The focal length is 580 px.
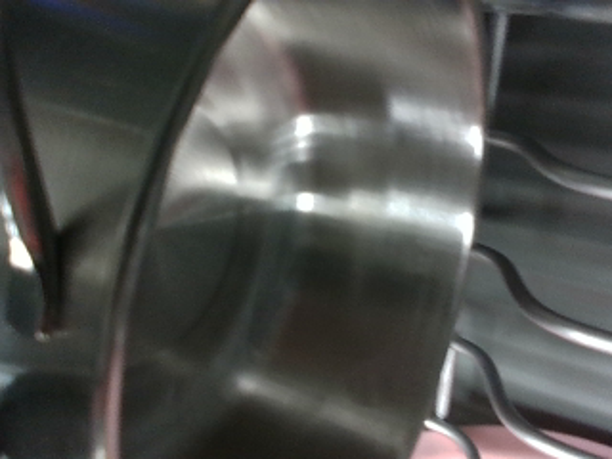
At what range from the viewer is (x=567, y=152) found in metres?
0.157

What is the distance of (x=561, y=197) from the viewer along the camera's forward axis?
16.3 centimetres

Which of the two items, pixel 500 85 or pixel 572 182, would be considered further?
pixel 500 85

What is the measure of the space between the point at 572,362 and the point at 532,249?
0.119ft

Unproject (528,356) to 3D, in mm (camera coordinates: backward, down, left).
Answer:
(-182, 40, -66)

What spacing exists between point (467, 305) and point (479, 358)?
28mm

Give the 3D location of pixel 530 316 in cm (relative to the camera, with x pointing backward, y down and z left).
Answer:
(-12.8, 1.9, -4.7)

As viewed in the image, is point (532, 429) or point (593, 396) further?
point (593, 396)

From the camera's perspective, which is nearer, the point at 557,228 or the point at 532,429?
the point at 532,429

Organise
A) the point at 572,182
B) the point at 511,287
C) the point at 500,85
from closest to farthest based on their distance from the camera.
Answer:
the point at 572,182 → the point at 511,287 → the point at 500,85

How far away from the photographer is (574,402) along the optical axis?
0.585ft

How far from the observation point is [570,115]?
15.4cm

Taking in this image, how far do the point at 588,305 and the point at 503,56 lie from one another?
7.4 cm

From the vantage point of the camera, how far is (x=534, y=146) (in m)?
0.137

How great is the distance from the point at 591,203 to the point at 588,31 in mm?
45

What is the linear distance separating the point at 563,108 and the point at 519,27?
2.4 cm

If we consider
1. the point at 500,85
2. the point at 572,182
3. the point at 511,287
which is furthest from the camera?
the point at 500,85

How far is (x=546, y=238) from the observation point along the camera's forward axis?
168 millimetres

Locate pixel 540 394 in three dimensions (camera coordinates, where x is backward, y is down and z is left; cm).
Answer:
(-18.3, 5.2, -7.0)

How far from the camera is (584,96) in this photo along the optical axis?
0.151m

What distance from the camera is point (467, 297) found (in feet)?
0.611

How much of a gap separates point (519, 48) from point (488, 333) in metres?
0.086

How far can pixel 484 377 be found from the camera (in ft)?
0.508
